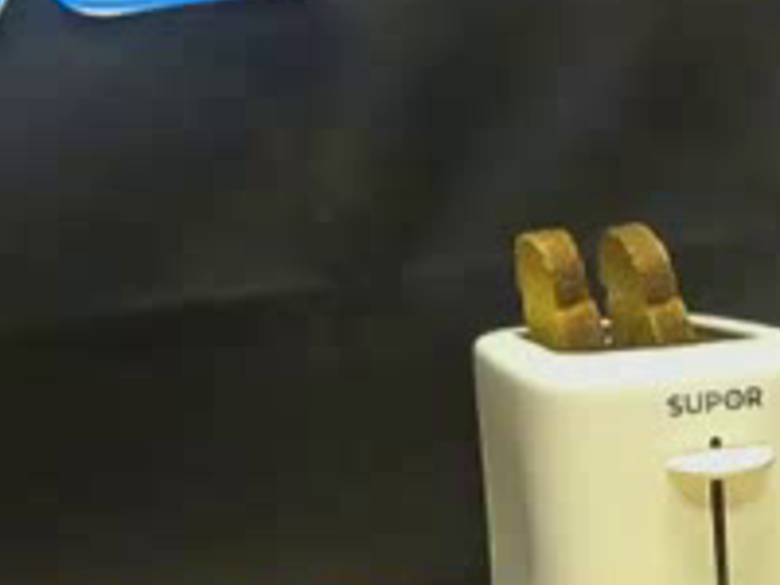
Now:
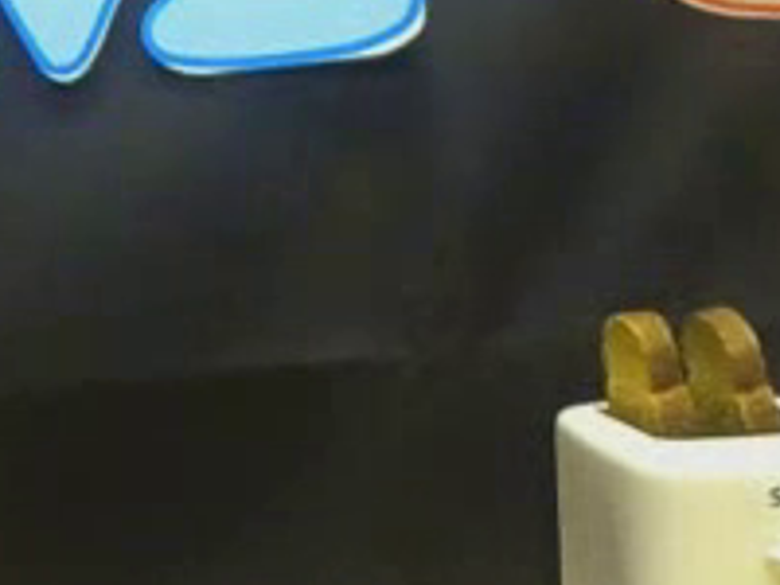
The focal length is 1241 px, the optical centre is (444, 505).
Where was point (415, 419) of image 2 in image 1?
[336, 352]
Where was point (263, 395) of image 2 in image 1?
[180, 335]
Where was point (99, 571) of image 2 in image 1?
[26, 519]
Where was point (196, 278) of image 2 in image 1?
[110, 220]
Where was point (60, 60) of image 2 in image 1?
out of view
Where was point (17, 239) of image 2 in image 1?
out of view
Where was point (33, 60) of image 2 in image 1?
out of view
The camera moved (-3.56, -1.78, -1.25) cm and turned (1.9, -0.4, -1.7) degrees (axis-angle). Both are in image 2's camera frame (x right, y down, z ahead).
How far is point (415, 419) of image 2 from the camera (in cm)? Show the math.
Same point in image 1: (336, 352)
Lens distortion: too large to triangulate
Estimated depth ≈ 66.2 cm
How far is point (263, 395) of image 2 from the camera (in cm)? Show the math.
Same point in image 1: (180, 335)
Lens distortion: too large to triangulate
Estimated depth ≈ 66.0 cm
